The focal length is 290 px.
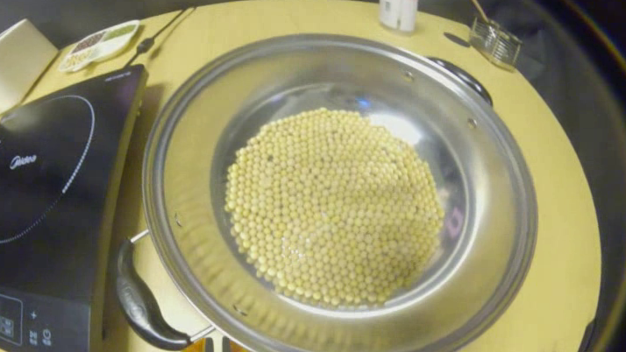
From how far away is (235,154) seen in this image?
0.803 feet

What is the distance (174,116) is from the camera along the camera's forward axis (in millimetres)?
191

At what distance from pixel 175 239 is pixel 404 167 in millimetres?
203

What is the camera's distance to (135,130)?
0.27m

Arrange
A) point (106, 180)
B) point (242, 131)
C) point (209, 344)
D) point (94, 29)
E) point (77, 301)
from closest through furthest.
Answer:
point (209, 344), point (77, 301), point (106, 180), point (242, 131), point (94, 29)

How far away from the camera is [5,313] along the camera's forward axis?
10.0cm

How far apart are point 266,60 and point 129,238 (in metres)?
0.23

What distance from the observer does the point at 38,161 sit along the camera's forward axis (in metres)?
0.18

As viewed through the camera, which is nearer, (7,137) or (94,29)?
(7,137)

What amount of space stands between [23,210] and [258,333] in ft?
0.81

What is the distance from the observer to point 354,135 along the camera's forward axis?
0.871 ft

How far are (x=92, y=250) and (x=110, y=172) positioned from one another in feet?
0.25

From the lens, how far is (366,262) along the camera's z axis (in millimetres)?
206

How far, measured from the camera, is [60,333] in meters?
0.11

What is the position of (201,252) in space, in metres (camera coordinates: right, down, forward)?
(-0.072, 0.057, 0.166)

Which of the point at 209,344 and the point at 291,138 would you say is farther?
the point at 291,138

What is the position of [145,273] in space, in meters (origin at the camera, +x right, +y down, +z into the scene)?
(-0.134, 0.090, 0.186)

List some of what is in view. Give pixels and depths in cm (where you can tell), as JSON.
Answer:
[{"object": "black induction cooktop", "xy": [44, 219], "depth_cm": 15.3}, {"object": "wide steel pot", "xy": [180, 166], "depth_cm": 18.8}, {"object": "glass jar", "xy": [494, 41]}]
